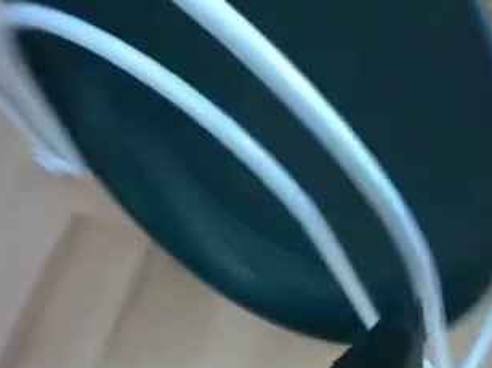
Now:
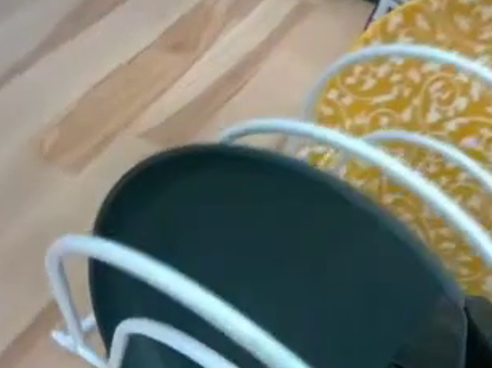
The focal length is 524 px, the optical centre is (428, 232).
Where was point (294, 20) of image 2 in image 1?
out of view
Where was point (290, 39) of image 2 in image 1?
out of view
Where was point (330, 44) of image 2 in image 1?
out of view
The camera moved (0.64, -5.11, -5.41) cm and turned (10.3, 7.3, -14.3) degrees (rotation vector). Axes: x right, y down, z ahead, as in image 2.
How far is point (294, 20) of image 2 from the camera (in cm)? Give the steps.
In image 1: out of view, so can't triangulate
Depth ~ 49.9 cm
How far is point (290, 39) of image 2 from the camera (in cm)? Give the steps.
In image 1: out of view, so can't triangulate
Depth ~ 48.0 cm
